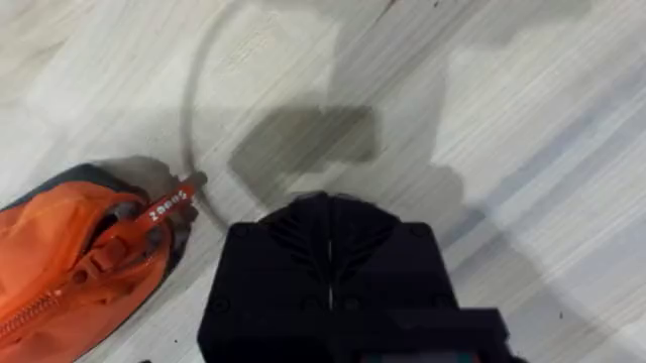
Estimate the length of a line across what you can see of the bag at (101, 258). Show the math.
Physical size ≈ 9.3 cm
Edge pixels: (101, 169), (101, 339)
Apparent size = 339 - 169 = 170 px
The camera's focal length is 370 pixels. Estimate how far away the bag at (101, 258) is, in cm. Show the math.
Depth = focal length · physical size / apparent size = 370 · 9.3 / 170 = 20.2 cm
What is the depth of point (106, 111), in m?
0.201
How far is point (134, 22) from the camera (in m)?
0.190
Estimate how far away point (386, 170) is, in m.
0.203
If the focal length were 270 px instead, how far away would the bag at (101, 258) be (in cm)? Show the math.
Depth = focal length · physical size / apparent size = 270 · 9.3 / 170 = 14.8 cm
